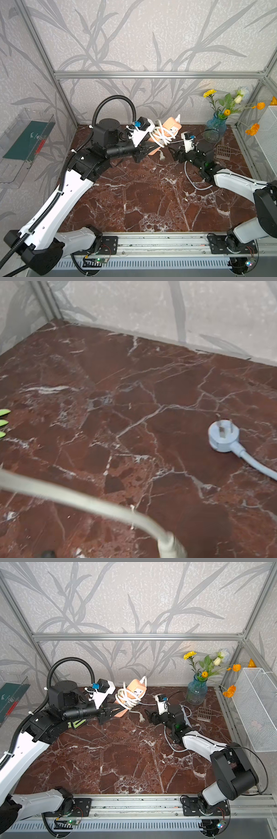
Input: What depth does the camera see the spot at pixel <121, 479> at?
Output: ~14.7 in
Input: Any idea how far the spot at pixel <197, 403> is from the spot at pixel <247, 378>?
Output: ~3.4 in
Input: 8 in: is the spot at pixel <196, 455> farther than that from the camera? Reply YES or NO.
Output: YES
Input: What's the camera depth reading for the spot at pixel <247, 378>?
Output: ~16.8 in
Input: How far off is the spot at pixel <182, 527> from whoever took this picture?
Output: ~12.3 in
